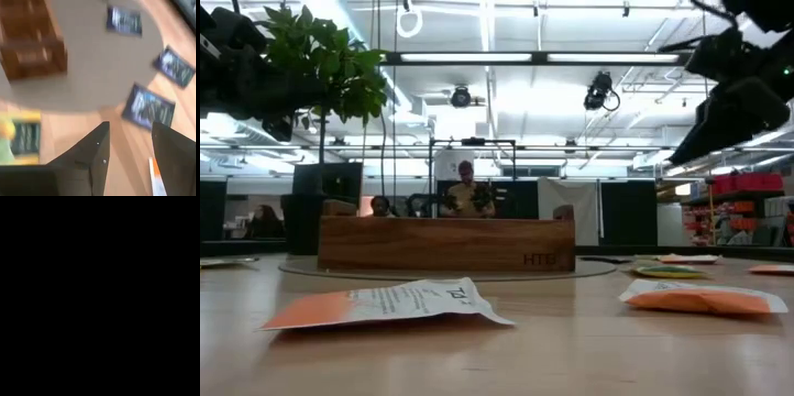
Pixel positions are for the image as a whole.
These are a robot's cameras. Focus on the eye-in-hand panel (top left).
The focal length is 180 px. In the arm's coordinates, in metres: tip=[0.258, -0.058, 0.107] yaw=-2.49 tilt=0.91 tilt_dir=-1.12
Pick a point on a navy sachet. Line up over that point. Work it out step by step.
Navy sachet: at (149, 106)
Going straight down, the gripper lands at: (100, 164)
Offset right in the picture ≈ 0.073 m
Offset up in the picture ≈ 0.087 m
Picture right, in the arm's axes = (cos(yaw), sin(yaw)) = (cos(-2.49), sin(-2.49)) = (-0.795, -0.606)
Picture up, in the arm's axes = (-sin(yaw), cos(yaw)) = (0.606, -0.795)
Move = offset right × picture right + offset up × picture up = 0.073 × (-0.795, -0.606) + 0.087 × (0.606, -0.795) = (-0.005, -0.113) m
Goal = tip + move = (0.258, -0.058) + (-0.005, -0.113) = (0.253, -0.171) m
Length of the move = √((-0.005)² + (-0.113)²) = 0.113 m
Already lined up (within 0.02 m)? 0.113 ≥ 0.02, so no
